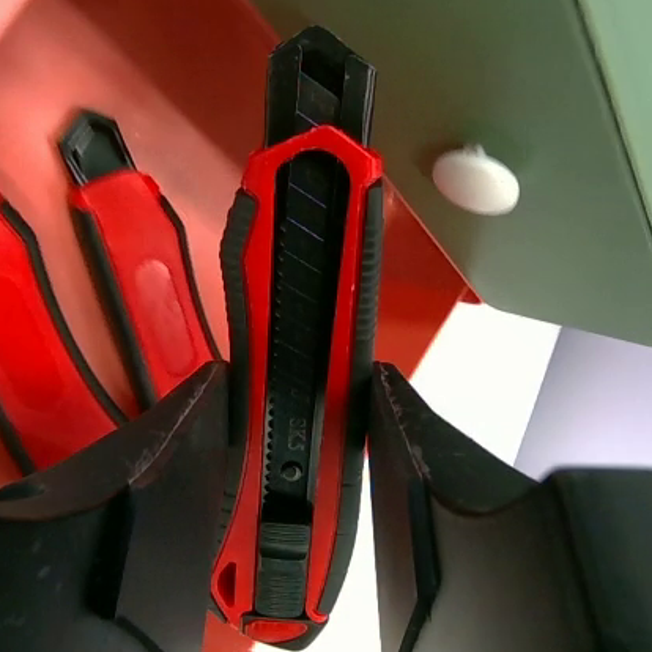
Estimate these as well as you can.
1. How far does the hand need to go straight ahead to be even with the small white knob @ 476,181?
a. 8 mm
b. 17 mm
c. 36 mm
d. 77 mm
c
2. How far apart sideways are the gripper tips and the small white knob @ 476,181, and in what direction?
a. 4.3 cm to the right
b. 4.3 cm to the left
a
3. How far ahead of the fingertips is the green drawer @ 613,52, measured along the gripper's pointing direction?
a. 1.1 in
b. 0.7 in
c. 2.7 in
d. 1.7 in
a
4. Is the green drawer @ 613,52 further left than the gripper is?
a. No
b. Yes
a
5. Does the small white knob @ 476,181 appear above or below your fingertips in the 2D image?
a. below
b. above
b
